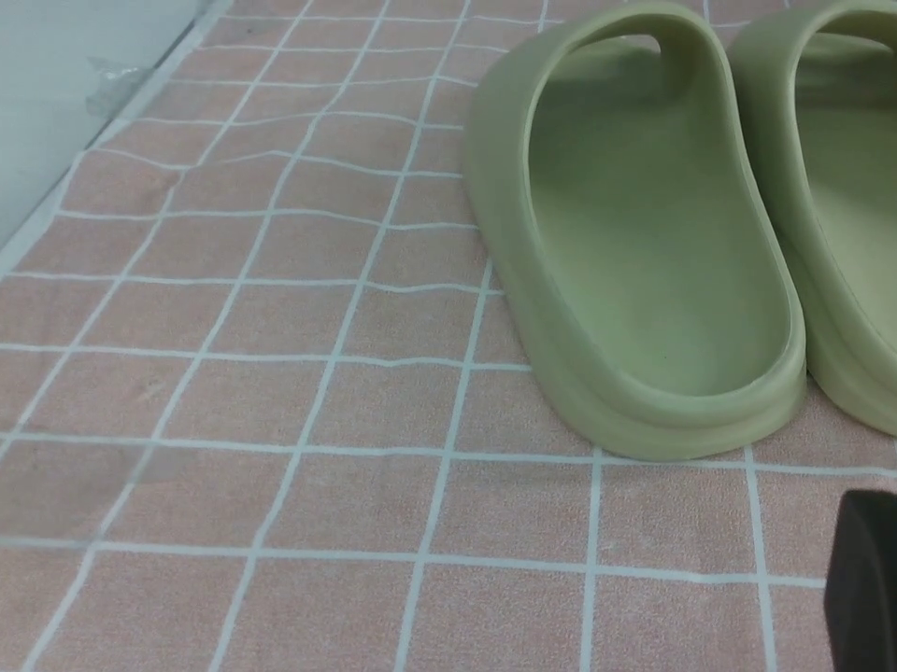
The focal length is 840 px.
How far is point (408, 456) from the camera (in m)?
0.27
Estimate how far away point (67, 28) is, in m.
0.52
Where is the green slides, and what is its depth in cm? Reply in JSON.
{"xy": [675, 232], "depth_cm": 32.2}
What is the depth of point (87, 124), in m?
0.44
